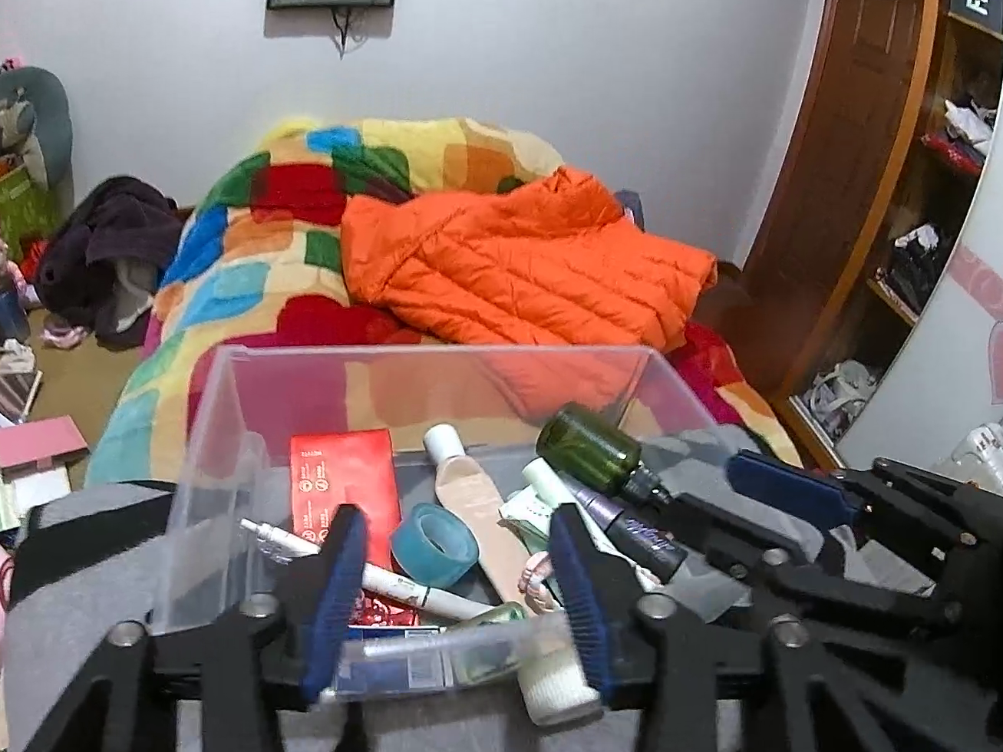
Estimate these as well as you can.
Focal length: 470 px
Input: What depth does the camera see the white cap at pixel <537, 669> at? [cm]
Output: The white cap at pixel <537, 669> sits about 16.1cm away.
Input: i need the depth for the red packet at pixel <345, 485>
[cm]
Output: Approximately 22.9cm.
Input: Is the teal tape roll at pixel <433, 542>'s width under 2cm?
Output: nope
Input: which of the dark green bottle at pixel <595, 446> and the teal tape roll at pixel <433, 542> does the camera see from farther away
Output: I think the dark green bottle.
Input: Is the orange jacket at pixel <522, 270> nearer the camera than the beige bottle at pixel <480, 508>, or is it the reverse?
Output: The beige bottle is nearer the lens.
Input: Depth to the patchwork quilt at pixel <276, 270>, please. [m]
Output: I'd say 0.581m.
